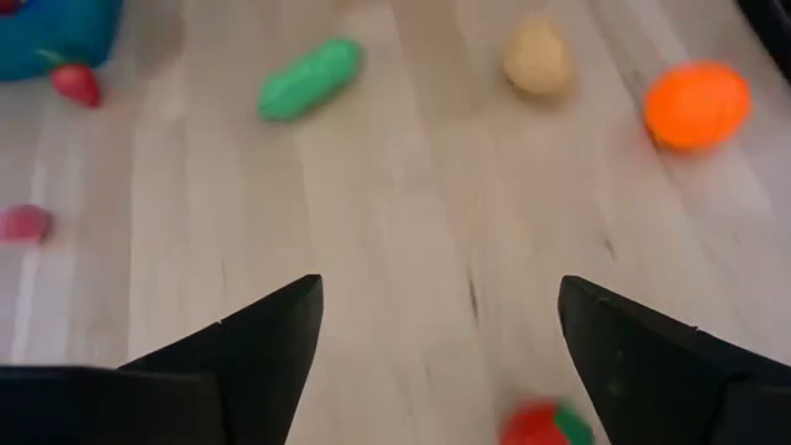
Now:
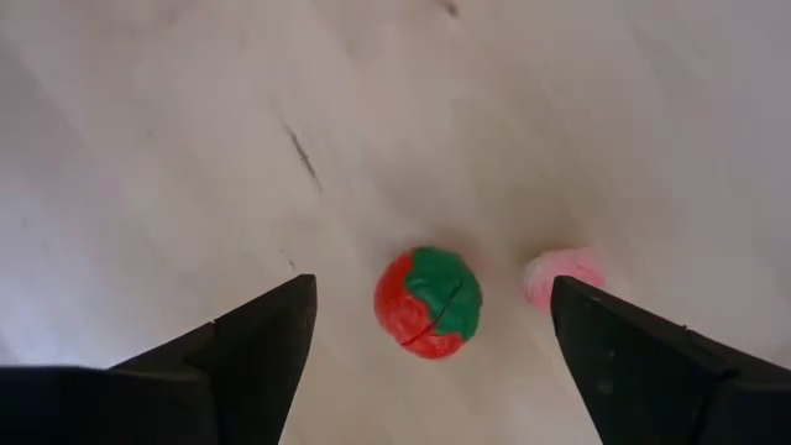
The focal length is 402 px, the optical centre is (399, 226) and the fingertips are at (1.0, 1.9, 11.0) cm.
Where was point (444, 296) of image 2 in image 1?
[578, 442]
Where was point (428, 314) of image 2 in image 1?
out of view
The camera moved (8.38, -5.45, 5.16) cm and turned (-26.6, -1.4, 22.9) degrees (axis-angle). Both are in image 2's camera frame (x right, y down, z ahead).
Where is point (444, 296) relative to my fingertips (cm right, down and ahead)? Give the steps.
Match in image 1: (578, 442)
Lens distortion: small
With the camera's turn undone = (578, 442) rotated by (26.6, 1.4, -22.9) degrees = (604, 164)
Shift in x = 604 - 444 = 160 px
Pixels from centre = 604 - 399 = 205 px
Depth = (focal length × move right - pixels from centre × move ahead) / shift = (402 × 8.38 - 205 × 5.16) / 160 = (3368.76 - 1057.8) / 160 = 2310.96 / 160 = 14.4 cm
Right of the camera = (x - centre x) × depth / focal length = (444 - 399) × 14.4 / 402 = 1.6 cm
Down from the camera = (y - centre y) × depth / focal length = (296 - 226) × 14.4 / 402 = 2.5 cm
Offset = (right, down, depth) - fingertips = (1.6, 2.5, 14.4) - (1.0, 1.9, 11.0) = (0.6, 0.6, 3.4) cm
Would the fingertips close on that exact spot? no
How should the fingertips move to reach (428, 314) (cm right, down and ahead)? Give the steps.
Match in image 1: out of view, so can't triangulate
Estimated depth ≈ 14.7 cm
Right of the camera = (x - centre x) × depth / focal length = (428 - 399) × 14.7 / 402 = 1.1 cm
Down from the camera = (y - centre y) × depth / focal length = (314 - 226) × 14.7 / 402 = 3.2 cm
Offset = (right, down, depth) - fingertips = (1.1, 3.2, 14.7) - (1.0, 1.9, 11.0) = (0.1, 1.3, 3.7) cm
Would the fingertips close on that exact spot? no
